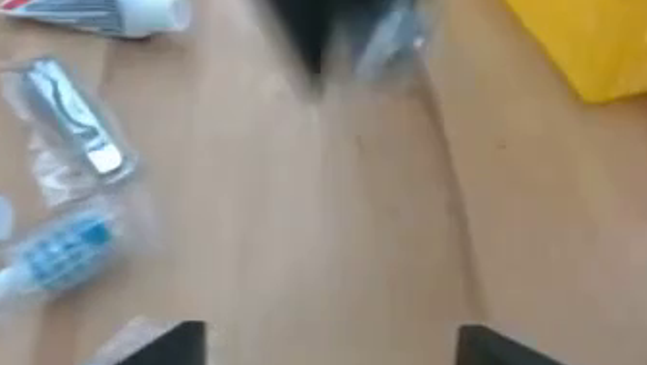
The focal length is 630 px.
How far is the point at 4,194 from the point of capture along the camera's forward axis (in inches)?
8.95

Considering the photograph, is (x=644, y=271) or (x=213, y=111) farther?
(x=213, y=111)

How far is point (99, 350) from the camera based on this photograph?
182mm

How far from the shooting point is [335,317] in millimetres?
186

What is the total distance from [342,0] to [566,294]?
0.11m

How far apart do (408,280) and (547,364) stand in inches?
4.19

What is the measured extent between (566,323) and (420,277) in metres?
0.04

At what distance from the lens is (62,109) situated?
0.24 m

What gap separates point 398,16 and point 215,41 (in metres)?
0.15

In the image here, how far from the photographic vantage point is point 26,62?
0.925ft

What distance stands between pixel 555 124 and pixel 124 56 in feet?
0.60

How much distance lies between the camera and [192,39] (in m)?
0.29

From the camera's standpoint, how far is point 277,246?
20.5cm

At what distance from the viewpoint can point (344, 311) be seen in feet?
0.61

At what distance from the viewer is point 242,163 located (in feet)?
0.76

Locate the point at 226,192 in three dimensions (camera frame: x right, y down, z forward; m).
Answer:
(-0.035, 0.004, 0.223)

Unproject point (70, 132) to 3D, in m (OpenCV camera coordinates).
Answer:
(-0.097, -0.019, 0.238)

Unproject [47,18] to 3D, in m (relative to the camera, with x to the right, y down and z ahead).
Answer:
(-0.131, -0.077, 0.295)

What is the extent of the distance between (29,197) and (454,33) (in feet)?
0.61

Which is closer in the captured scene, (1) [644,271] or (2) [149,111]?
(1) [644,271]

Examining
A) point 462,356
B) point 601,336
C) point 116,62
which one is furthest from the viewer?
point 116,62

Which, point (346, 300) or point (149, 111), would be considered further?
point (149, 111)

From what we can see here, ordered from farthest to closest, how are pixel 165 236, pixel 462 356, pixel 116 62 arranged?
1. pixel 116 62
2. pixel 165 236
3. pixel 462 356
